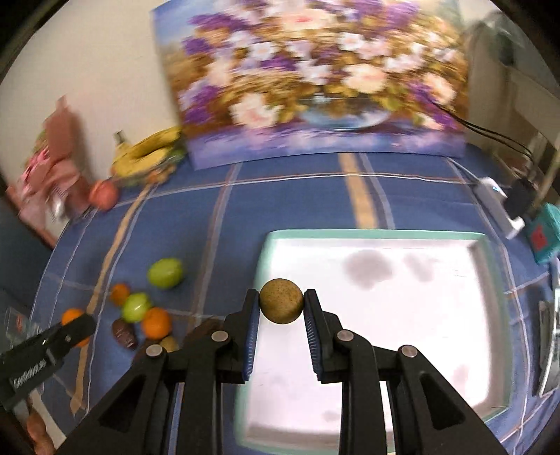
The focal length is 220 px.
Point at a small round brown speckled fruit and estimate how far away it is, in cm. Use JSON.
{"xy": [281, 305], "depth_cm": 10.7}
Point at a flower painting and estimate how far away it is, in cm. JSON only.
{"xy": [315, 80], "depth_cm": 27.8}
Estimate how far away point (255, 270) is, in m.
0.252
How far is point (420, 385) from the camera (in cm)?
4.5
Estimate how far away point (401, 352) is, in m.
0.061
